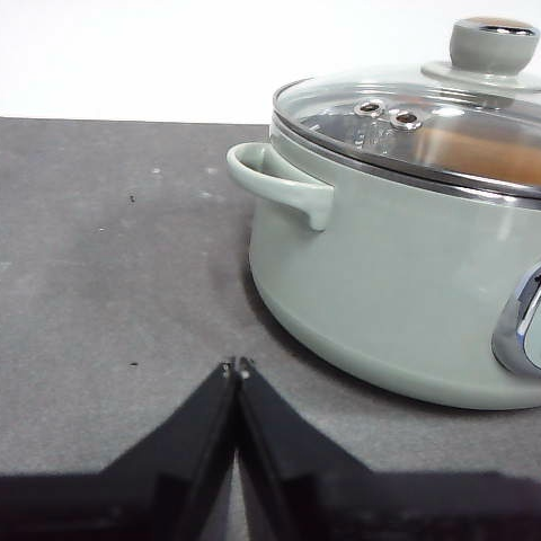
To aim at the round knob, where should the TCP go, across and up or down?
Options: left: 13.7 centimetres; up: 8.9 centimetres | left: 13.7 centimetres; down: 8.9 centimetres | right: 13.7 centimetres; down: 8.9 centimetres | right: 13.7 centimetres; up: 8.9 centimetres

right: 13.7 centimetres; up: 8.9 centimetres

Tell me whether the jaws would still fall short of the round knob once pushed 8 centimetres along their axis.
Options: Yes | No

Yes

